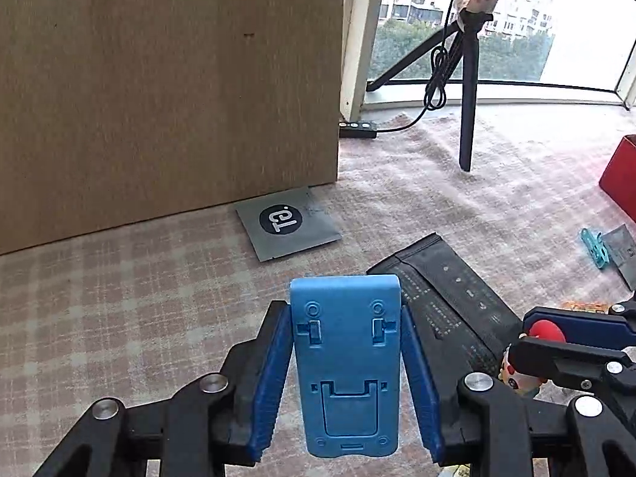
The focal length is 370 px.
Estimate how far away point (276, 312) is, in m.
0.11
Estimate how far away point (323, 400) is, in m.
0.12
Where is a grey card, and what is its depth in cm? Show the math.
Location: (287, 222)
Edge pixels: (247, 233), (324, 210)
Size in pixels = sqrt((324 - 247)**2 + (233 - 210)**2) = 80 px
Real size ~ 7.3 cm
Distance = focal length * real size / size in pixels = 370 * 7.3 / 80 = 33.8 cm
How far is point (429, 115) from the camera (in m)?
0.53
